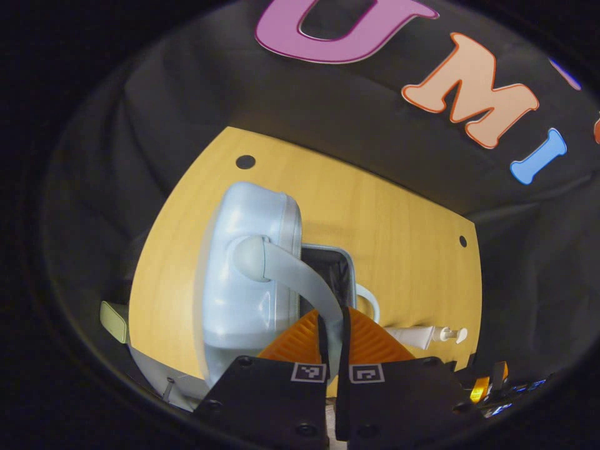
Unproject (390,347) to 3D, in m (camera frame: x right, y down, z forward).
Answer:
(0.043, 0.072, 0.077)

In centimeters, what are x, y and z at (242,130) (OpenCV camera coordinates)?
(-16.2, -27.3, 45.5)

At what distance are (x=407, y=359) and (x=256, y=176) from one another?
418mm

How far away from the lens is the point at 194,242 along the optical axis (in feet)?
1.042

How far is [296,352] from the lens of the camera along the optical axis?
83 mm

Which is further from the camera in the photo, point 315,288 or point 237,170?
point 237,170

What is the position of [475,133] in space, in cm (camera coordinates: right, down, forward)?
(30.7, -20.0, 22.2)

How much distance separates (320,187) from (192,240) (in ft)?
0.959

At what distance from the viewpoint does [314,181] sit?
17.20 inches

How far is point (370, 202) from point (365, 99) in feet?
0.884

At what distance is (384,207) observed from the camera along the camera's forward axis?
453 millimetres

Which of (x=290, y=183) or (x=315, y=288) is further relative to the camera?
(x=290, y=183)

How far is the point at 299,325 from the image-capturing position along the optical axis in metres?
0.110

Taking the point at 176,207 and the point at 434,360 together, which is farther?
the point at 176,207

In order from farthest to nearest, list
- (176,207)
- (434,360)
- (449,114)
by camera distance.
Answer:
(176,207) → (449,114) → (434,360)

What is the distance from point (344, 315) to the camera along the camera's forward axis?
116 mm

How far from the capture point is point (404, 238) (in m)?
0.426

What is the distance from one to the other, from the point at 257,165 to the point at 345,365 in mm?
433

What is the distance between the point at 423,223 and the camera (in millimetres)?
465

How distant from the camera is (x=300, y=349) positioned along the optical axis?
0.279ft

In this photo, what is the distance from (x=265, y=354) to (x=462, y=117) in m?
0.424

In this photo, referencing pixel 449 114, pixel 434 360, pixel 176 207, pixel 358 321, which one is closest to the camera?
pixel 434 360

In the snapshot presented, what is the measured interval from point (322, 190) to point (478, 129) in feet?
1.182
